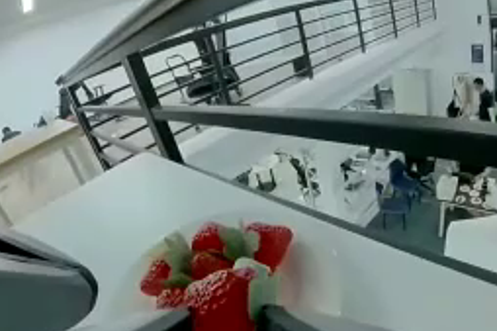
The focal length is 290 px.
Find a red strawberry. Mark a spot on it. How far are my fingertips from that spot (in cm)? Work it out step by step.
Where the fingertips would meet: at (215, 306), depth ≈ 10.7 cm
Red strawberry: at (224, 326), depth ≈ 9.7 cm
Forward = object depth - fingertip depth = 9.7 - 10.7 = -1.0 cm
Right of the fingertips ≈ 0.4 cm
Down from the fingertips ≈ 0.3 cm
Straight-line distance = sqrt(forward^2 + right^2 + down^2) = sqrt((-1.0)^2 + 0.4^2 + 0.3^2) = 1.1 cm
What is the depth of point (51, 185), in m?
3.286
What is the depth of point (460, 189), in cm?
381.5
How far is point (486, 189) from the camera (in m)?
3.499
